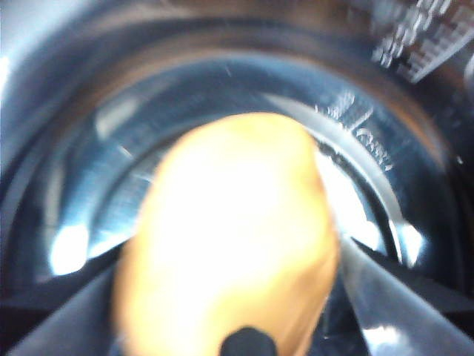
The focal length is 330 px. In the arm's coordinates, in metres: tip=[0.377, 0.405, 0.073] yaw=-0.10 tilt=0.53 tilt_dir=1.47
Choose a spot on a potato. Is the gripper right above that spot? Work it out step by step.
Potato: pixel (226, 237)
Spot straight below the gripper: (242, 241)
Offset right in the image ≈ -0.005 m
Offset up in the image ≈ 0.001 m
Image right, in the arm's axes = (cos(yaw), sin(yaw)) = (cos(-0.10), sin(-0.10)) = (0.995, -0.100)
Image up, in the arm's axes = (-sin(yaw), cos(yaw)) = (0.100, 0.995)
Move = offset right × image right + offset up × image up = -0.005 × (0.995, -0.100) + 0.001 × (0.100, 0.995) = (-0.005, 0.001) m
New position = tip + move = (0.377, 0.405) + (-0.005, 0.001) = (0.372, 0.406) m
Length of the move = √((-0.005)² + 0.001²) = 0.005 m
Lined up (within 0.02 m)? 0.005 < 0.02, so yes
